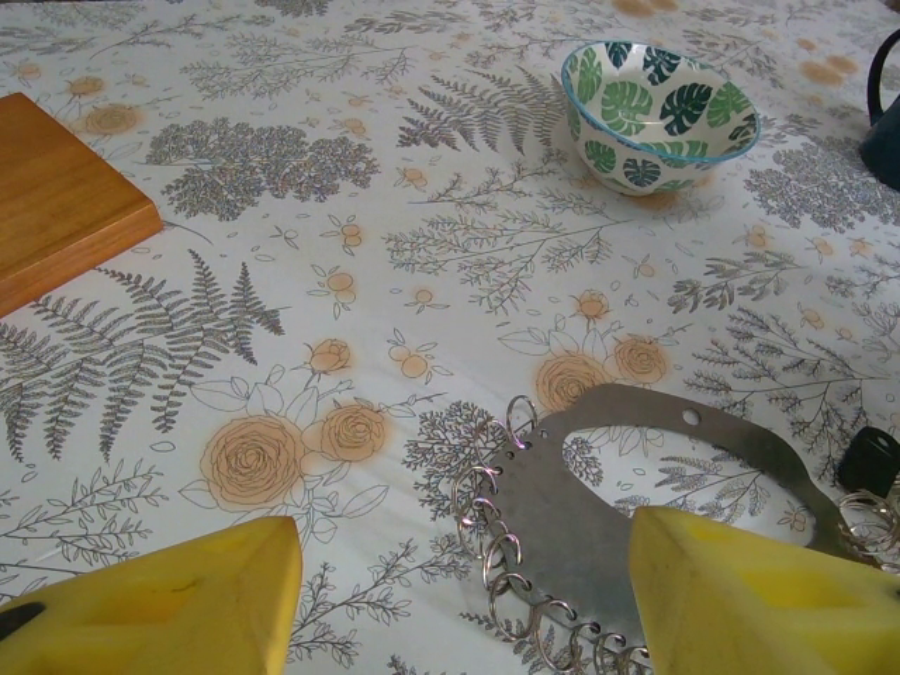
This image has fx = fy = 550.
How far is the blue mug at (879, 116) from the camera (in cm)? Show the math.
True span: about 9.9 cm
Endpoints: (879, 48), (879, 179)
Span in the image = 179 - 48 = 131 px
Depth = focal length * true span / span in the image = 550 * 9.9 / 131 = 41.6 cm
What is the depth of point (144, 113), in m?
0.33
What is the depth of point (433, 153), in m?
0.35
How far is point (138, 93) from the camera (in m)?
0.34
